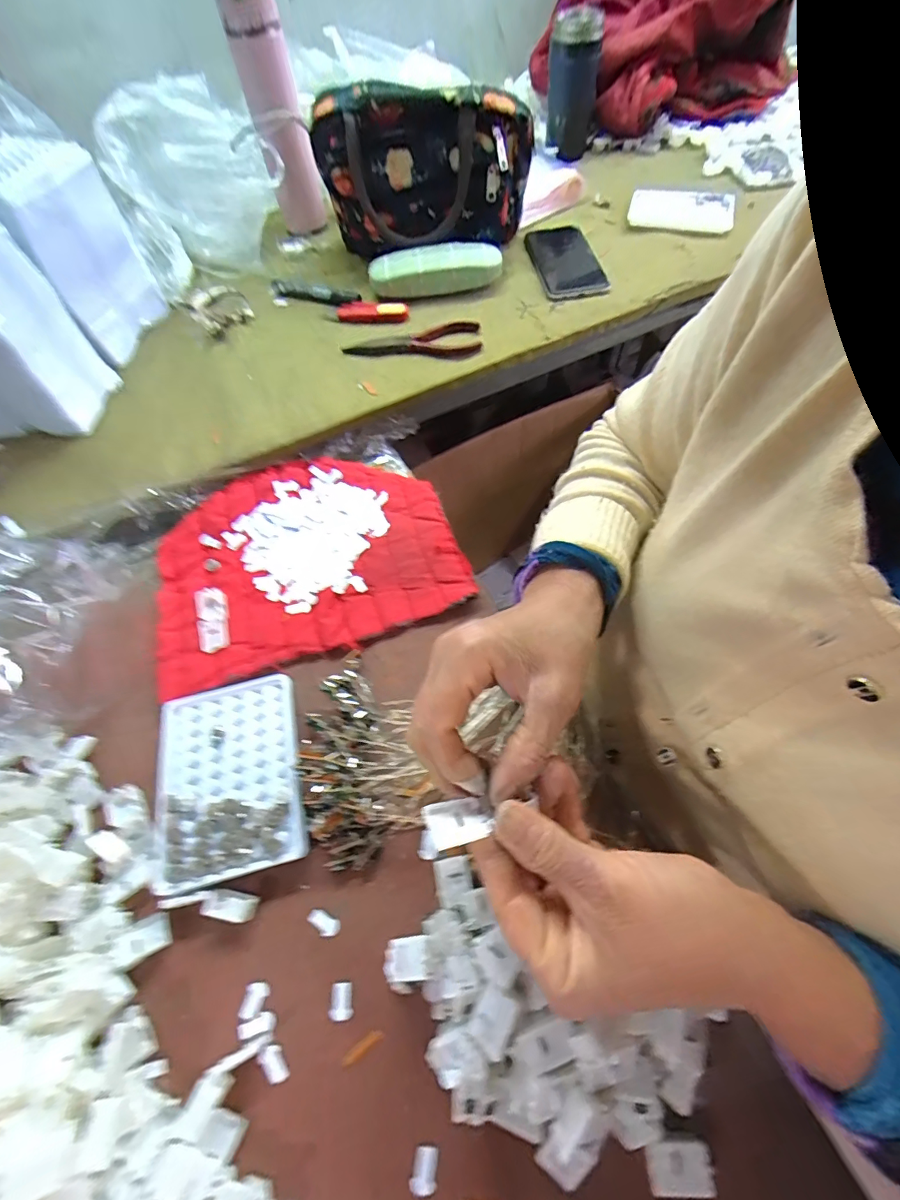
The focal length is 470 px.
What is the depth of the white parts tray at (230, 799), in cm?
33.9
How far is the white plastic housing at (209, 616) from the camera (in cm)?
40.5
